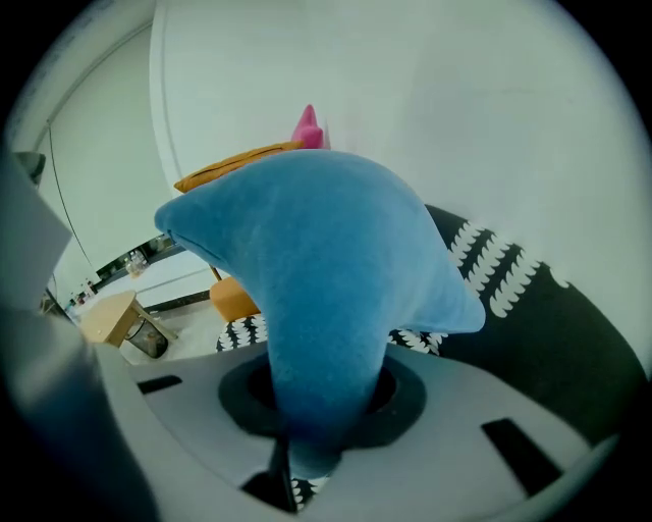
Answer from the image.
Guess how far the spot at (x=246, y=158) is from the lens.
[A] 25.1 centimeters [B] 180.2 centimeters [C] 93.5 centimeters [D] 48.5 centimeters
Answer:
D
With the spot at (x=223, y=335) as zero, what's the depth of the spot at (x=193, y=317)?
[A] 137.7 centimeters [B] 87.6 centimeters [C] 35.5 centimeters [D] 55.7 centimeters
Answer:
D
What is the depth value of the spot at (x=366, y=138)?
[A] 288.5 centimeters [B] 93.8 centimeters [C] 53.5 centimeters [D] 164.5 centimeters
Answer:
C
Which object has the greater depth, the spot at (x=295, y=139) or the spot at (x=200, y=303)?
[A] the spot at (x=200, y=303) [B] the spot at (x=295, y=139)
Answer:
A
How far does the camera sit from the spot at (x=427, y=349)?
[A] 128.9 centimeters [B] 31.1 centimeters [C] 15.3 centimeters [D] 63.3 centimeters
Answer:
B
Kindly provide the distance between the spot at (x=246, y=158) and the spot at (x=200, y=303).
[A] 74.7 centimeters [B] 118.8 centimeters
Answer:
B
